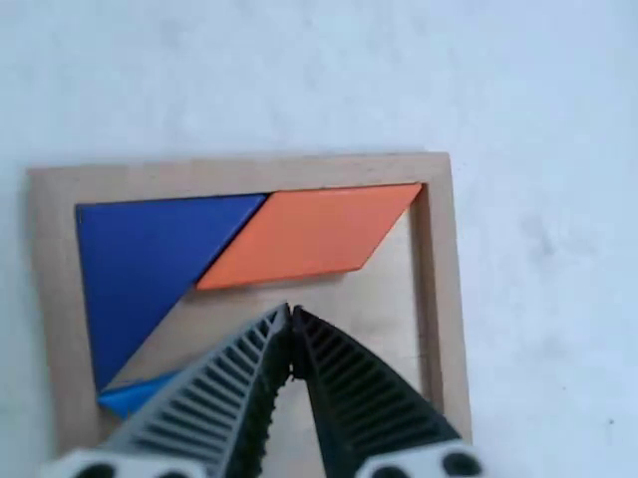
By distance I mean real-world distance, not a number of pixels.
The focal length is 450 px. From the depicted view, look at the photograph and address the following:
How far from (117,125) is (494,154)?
0.427 ft

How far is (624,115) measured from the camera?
19.0cm

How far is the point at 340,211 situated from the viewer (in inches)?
5.37

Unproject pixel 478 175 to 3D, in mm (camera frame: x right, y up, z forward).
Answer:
(59, 24, 167)

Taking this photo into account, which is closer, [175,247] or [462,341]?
[175,247]

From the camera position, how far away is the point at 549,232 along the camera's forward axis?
0.581 feet

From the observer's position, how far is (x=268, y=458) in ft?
0.452

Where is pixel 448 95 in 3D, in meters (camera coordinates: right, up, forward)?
(0.047, 0.052, 0.163)

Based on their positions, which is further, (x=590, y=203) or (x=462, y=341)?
(x=590, y=203)

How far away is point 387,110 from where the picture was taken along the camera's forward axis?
0.156 meters

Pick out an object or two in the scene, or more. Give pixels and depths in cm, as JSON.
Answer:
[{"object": "orange parallelogram", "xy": [310, 234], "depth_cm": 13.3}, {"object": "square wooden tray", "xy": [240, 169], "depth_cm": 12.9}, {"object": "large blue triangle", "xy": [141, 259], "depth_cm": 12.0}]

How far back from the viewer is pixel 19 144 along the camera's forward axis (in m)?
0.121

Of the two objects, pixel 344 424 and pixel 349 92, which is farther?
pixel 349 92

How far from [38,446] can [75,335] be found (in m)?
0.034

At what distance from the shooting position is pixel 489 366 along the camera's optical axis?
6.62 inches

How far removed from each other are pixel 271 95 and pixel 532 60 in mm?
106

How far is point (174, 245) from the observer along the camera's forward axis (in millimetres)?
122

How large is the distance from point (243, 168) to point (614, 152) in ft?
0.515
